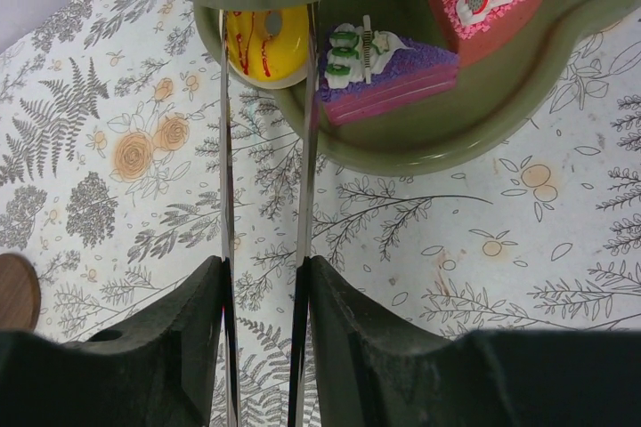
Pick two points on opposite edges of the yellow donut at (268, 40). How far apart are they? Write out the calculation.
Actual size ≈ 3.7 cm
Edge pixels: (228, 52), (307, 45)
Apparent size = √((307 - 228)² + (52 - 45)²) = 79 px
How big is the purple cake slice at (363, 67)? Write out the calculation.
Actual size ≈ 6.1 cm
Edge pixels: (319, 80), (440, 47)
Apparent size = √((440 - 319)² + (80 - 47)²) = 125 px
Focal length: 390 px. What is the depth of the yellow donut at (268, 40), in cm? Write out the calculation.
Depth = focal length · actual size / apparent size = 390 · 3.7 / 79 = 18.3 cm
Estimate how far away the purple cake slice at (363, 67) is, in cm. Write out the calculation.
Depth = focal length · actual size / apparent size = 390 · 6.1 / 125 = 19.0 cm
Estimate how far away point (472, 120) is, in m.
0.20
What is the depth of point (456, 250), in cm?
20.4
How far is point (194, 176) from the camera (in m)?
0.28
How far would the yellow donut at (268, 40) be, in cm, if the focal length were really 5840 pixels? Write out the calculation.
Depth = focal length · actual size / apparent size = 5840 · 3.7 / 79 = 273.5 cm
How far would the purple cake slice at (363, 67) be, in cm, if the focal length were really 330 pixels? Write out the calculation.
Depth = focal length · actual size / apparent size = 330 · 6.1 / 125 = 16.1 cm
